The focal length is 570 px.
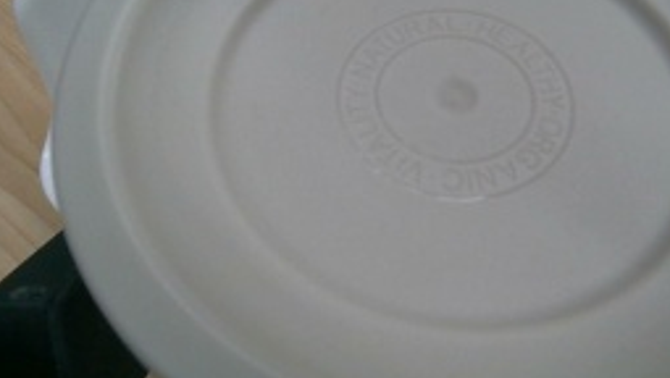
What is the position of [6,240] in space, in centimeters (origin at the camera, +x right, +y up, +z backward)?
(-11.0, -1.7, -20.0)

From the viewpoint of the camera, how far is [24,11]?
0.447 feet

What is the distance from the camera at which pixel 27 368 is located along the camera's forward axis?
69 mm

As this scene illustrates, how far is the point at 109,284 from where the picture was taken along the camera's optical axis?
63 millimetres

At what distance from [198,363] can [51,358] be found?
0.070 feet

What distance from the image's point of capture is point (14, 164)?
0.716 feet

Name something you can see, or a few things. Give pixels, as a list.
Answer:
- round cream lid (474, 158)

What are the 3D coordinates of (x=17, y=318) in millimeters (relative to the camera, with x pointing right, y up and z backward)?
(-36, -15, -67)

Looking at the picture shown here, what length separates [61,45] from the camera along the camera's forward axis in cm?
14.6

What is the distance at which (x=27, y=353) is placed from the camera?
2.69 inches

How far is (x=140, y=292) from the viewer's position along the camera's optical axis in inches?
2.43

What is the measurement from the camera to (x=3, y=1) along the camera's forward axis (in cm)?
26.9
